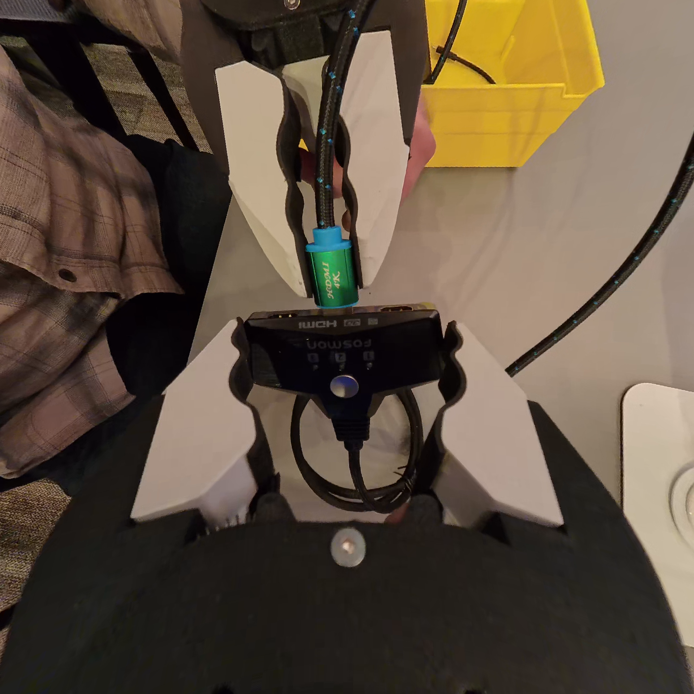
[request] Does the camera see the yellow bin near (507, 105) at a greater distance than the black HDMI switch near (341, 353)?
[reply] yes
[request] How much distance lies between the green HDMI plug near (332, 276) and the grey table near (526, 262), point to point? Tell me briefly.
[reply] Estimated: 0.311 m.
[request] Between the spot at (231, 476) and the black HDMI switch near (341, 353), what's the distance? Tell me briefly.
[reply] roughly 0.075 m
